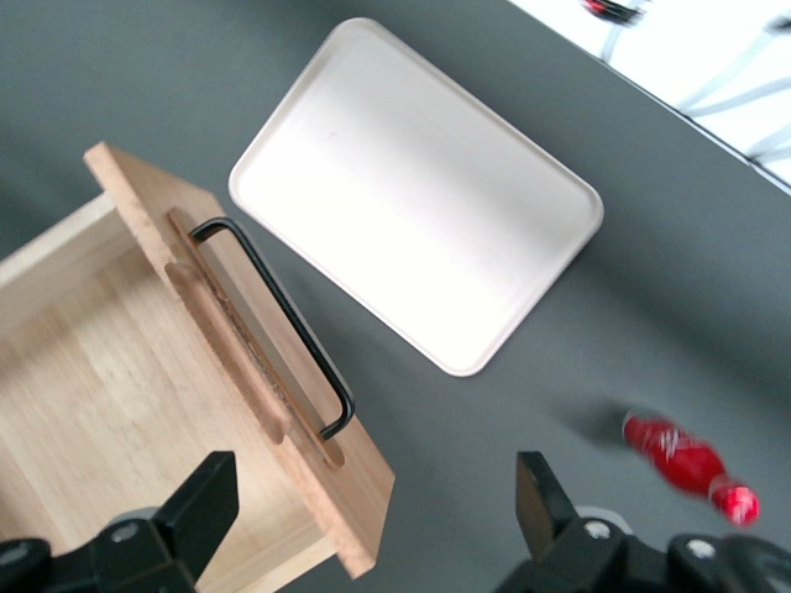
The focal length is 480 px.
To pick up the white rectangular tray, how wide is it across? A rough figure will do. ~27 centimeters
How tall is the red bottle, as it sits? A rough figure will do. ~18 centimeters
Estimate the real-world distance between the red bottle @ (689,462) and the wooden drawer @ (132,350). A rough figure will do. ~51 centimeters
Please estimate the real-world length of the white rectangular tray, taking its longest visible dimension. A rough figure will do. ~39 centimeters
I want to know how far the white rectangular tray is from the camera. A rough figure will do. ~57 centimeters
